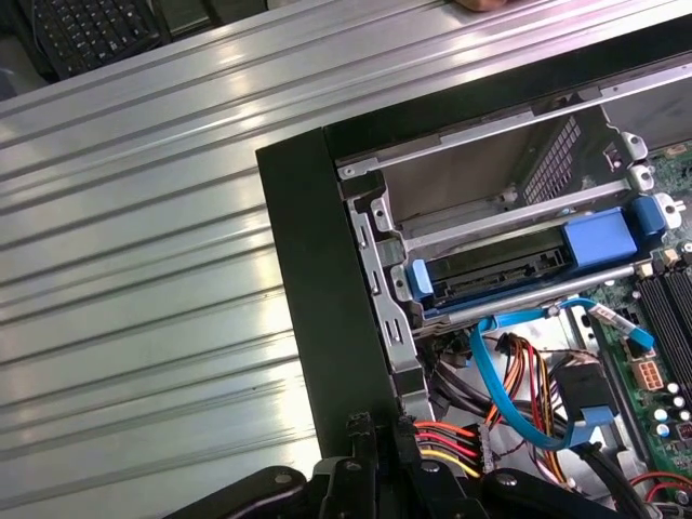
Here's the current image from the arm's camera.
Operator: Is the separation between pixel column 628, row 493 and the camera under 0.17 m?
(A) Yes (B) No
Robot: (B)
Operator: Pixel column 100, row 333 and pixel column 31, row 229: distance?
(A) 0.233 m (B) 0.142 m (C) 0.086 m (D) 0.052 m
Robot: (B)
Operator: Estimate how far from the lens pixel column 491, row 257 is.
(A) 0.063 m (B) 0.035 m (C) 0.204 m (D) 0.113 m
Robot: (C)
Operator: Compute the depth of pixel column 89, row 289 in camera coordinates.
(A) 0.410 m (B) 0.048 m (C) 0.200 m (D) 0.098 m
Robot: (A)
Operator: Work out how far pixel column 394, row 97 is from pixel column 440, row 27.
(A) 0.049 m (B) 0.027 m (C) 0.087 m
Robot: (C)
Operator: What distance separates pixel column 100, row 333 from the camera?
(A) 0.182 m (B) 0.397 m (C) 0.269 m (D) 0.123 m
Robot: (B)
